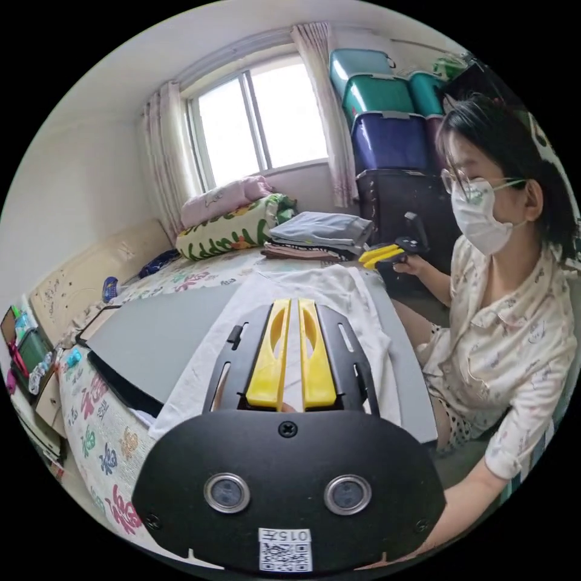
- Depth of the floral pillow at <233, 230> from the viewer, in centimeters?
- 171.8 centimeters
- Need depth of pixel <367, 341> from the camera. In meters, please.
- 0.454 meters
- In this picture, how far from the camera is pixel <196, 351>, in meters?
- 0.560 meters
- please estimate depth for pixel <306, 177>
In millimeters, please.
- 2100 millimeters
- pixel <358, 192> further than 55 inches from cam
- Yes
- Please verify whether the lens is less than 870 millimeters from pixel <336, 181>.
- No
